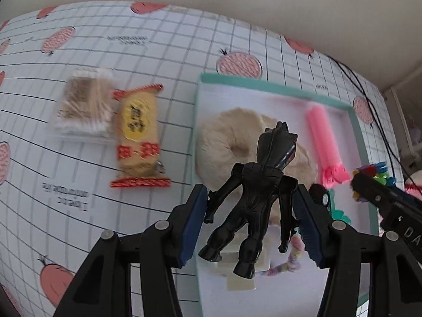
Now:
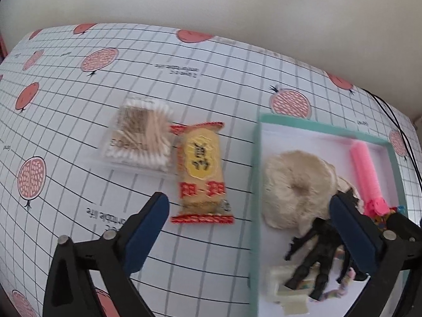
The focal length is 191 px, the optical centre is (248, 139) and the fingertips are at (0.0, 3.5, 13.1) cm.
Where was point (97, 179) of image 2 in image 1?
[50, 153]
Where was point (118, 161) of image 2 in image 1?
[65, 131]
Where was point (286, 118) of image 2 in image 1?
[231, 78]
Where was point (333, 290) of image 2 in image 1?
[284, 264]
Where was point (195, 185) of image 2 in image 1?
[130, 147]
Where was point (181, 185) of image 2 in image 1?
[118, 148]
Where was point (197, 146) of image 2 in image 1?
[133, 109]
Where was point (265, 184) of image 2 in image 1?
[201, 144]
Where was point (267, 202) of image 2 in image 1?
[202, 163]
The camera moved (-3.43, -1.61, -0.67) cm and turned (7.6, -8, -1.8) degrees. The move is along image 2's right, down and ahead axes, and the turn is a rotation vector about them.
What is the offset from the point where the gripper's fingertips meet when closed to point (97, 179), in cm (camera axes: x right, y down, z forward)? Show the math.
Match in image 1: (50, 153)
Lens distortion: too large to triangulate
Depth ≈ 15.1 cm
Right of the camera ≈ -15.8 cm
Down from the camera ≈ 4.2 cm
Offset = (right, down, depth) − fingertips = (-15.8, 4.2, 15.1) − (0.0, 3.5, 13.1) = (-15.8, 0.7, 2.0) cm
Between the fingers? no
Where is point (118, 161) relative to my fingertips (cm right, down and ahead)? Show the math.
Match in image 1: (65, 131)
Lens distortion: too large to triangulate
Depth ≈ 14.8 cm
Right of the camera ≈ -12.2 cm
Down from the camera ≈ 2.0 cm
Offset = (right, down, depth) − fingertips = (-12.2, 2.0, 14.8) − (0.0, 3.5, 13.1) = (-12.2, -1.5, 1.7) cm
Between the fingers? no
